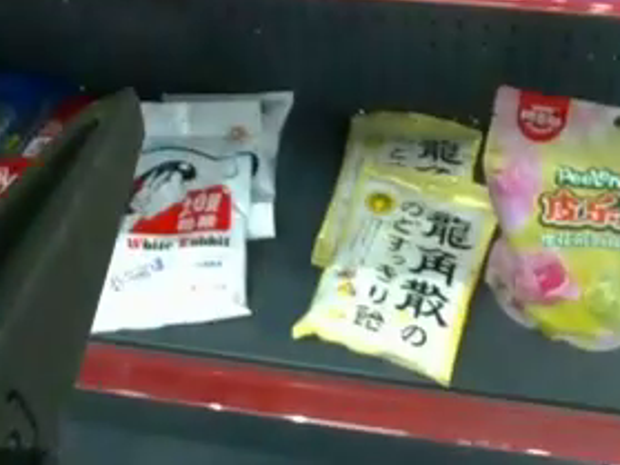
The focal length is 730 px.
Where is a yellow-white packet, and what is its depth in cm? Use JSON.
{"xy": [392, 299], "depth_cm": 59.9}
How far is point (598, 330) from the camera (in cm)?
57.2
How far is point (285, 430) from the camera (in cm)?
95.3
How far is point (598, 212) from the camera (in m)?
0.521
